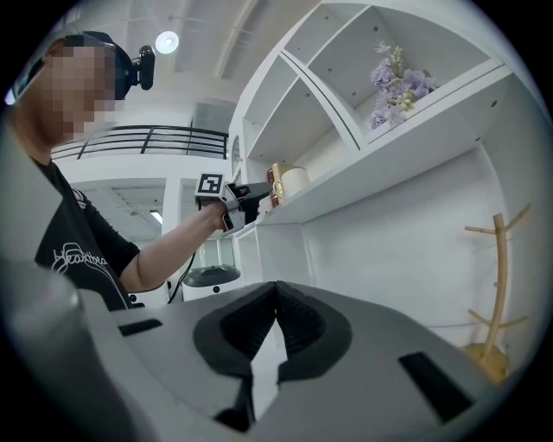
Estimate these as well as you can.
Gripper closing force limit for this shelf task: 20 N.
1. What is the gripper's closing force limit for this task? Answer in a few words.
20 N
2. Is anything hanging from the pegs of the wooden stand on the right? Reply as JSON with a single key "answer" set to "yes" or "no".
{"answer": "no"}
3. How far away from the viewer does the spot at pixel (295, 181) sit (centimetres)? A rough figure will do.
~36 centimetres
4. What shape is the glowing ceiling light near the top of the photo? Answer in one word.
Round
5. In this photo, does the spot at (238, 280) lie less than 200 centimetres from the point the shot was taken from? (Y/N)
Y
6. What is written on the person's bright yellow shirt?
The shirt isn't yellow but black, and the light cursive lettering on it is hard to read in full.
